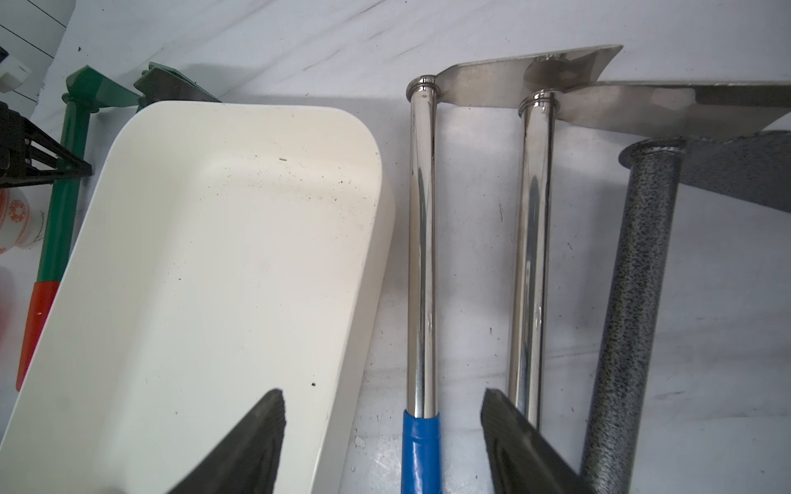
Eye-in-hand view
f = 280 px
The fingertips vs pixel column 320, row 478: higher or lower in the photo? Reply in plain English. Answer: The fingertips are higher in the photo.
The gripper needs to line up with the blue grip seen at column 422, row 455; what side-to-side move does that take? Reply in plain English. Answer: Centering the tool tip on the blue grip seen at column 422, row 455 calls for a sideways translation of 2.4 cm to the right.
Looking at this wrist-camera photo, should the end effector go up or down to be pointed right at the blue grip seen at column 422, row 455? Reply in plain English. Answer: In image space, the end effector points at the blue grip seen at column 422, row 455 after moving down.
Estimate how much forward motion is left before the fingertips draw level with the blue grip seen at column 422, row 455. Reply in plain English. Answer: The along-axis distance from the fingertips to the blue grip seen at column 422, row 455 works out to 4.3 cm.
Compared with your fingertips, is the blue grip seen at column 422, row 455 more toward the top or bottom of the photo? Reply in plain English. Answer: The blue grip seen at column 422, row 455 is nearer the bottom of the photo than the fingertips.
